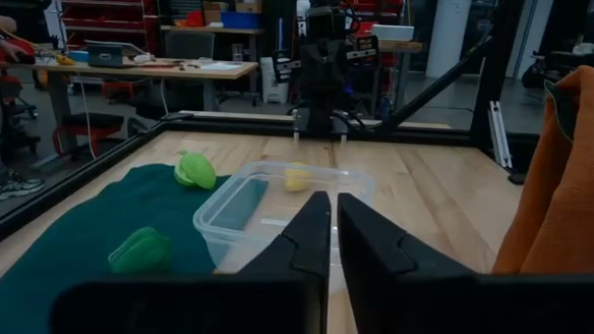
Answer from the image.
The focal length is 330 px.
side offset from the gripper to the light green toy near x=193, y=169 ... left: 18 cm
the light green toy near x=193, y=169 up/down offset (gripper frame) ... down: 14 cm
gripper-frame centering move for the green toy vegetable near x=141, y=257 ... left: 17 cm / down: 14 cm
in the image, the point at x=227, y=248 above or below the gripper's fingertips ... below
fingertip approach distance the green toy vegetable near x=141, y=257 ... 16 cm
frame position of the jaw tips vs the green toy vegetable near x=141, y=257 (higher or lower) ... higher
